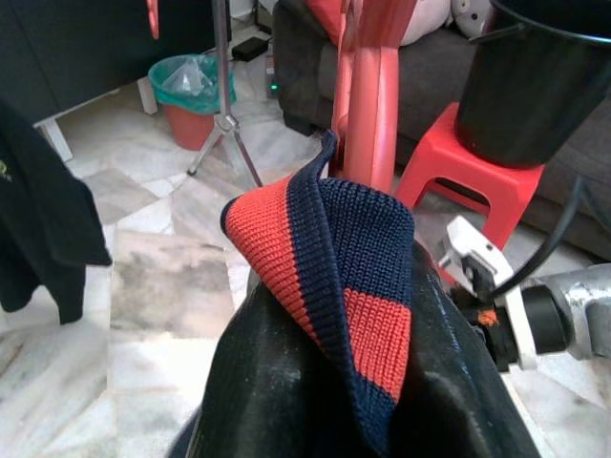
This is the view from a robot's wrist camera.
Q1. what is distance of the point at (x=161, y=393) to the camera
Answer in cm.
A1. 85cm.

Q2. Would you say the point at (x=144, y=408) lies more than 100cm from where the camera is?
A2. No.

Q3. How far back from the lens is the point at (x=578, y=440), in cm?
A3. 89cm.

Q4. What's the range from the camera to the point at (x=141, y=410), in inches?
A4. 32in.

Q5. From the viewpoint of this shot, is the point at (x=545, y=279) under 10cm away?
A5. No.

